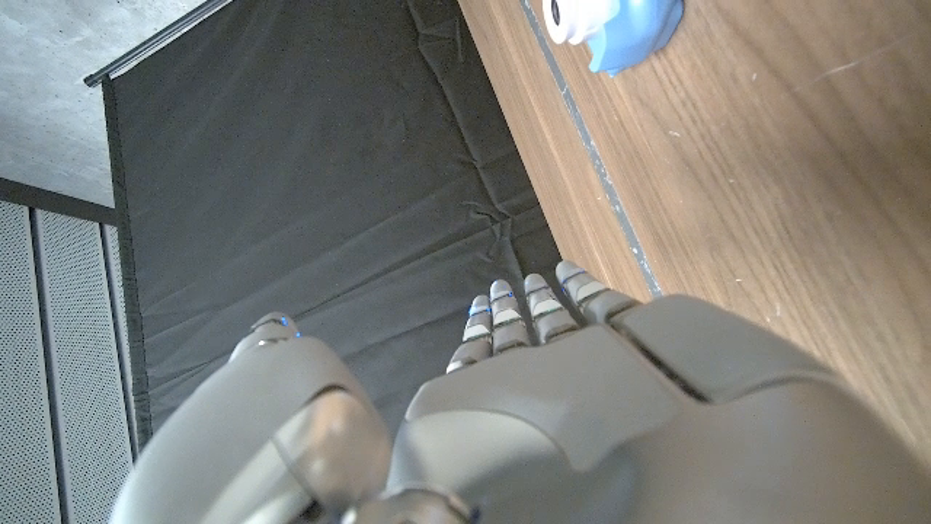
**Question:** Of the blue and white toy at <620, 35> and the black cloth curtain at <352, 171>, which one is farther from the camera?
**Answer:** the black cloth curtain

